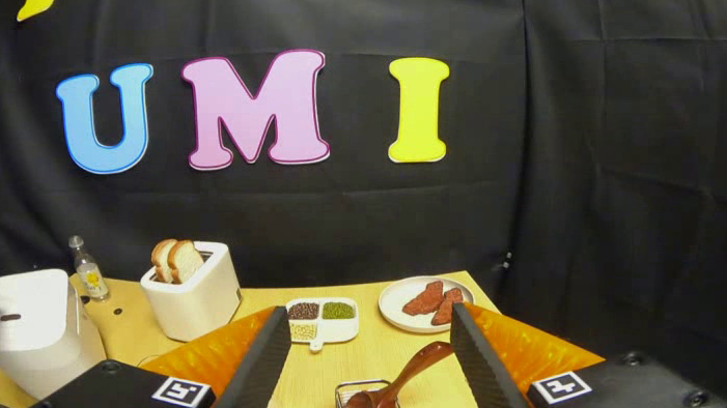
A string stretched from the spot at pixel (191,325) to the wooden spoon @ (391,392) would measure 38.8 cm.
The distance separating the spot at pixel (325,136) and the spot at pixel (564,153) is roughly 66.1 cm.
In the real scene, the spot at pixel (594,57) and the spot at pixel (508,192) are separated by 53.0 cm, point to point.
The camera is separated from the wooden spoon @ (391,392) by 33.3 cm.
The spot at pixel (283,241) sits 84.8 cm from the camera.
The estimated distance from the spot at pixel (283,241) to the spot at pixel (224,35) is 61.4 cm.
